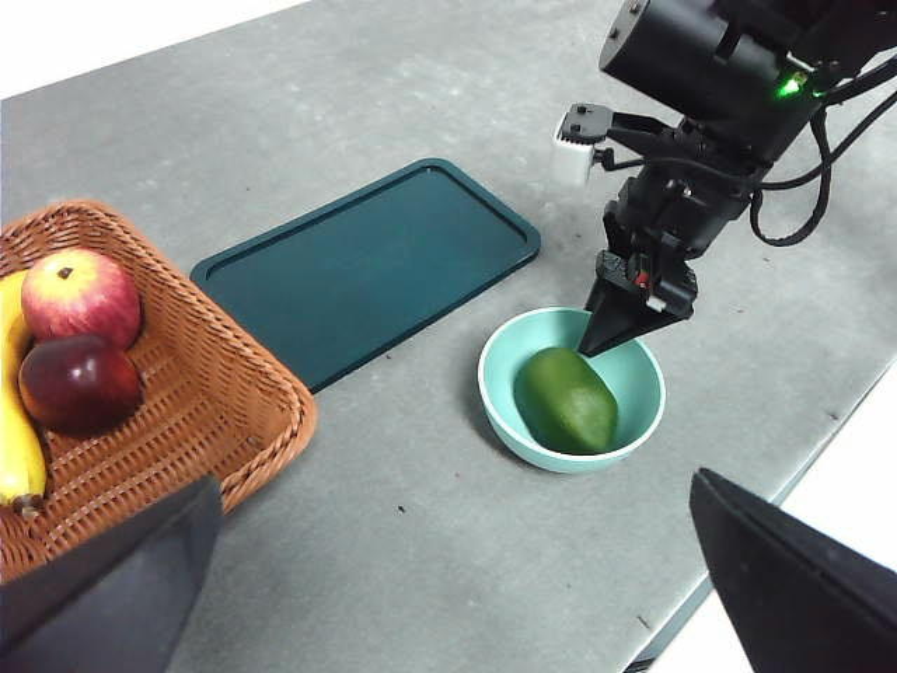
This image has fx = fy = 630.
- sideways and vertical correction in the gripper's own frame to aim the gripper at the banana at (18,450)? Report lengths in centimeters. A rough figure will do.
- left by 26 cm; down by 12 cm
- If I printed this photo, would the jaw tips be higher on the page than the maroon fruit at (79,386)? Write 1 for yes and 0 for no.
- 0
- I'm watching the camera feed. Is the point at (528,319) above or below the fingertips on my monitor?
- above
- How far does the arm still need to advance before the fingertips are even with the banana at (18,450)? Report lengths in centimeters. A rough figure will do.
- 22 cm
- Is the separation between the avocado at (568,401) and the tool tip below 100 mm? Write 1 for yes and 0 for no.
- 0
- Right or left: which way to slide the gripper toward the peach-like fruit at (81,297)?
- left
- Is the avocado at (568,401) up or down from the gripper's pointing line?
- down
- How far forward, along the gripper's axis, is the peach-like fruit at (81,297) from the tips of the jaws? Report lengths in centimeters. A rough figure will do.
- 29 cm
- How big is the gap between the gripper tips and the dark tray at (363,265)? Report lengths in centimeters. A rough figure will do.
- 42 cm
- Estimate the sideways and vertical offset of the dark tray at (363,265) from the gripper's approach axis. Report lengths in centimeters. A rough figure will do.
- left by 8 cm; down by 6 cm
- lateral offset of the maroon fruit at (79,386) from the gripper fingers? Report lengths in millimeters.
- left by 228 mm
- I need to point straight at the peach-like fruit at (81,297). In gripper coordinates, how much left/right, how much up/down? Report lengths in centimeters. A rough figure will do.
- left by 24 cm; down by 5 cm
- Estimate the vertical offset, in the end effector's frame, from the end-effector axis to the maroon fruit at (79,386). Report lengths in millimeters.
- down by 90 mm
